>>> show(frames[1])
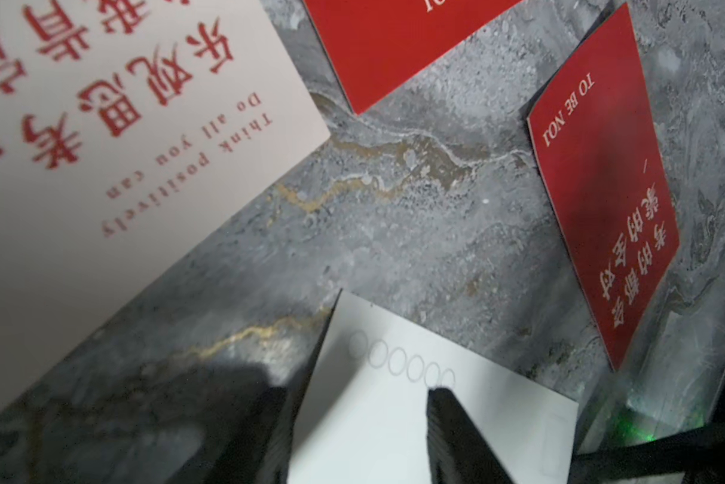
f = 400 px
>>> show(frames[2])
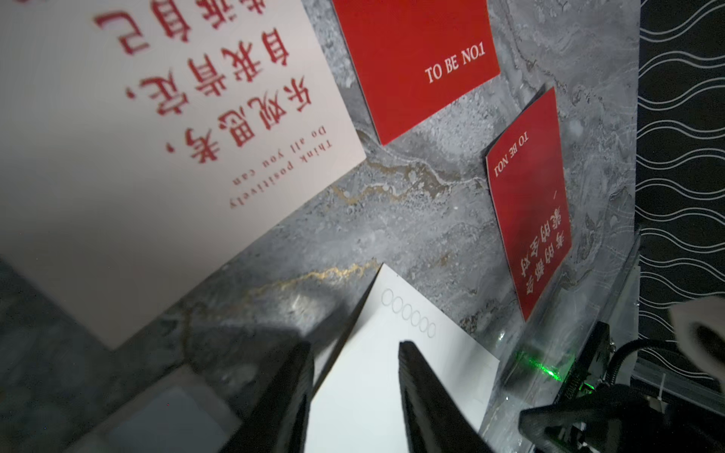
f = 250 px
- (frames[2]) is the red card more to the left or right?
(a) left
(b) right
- (b)
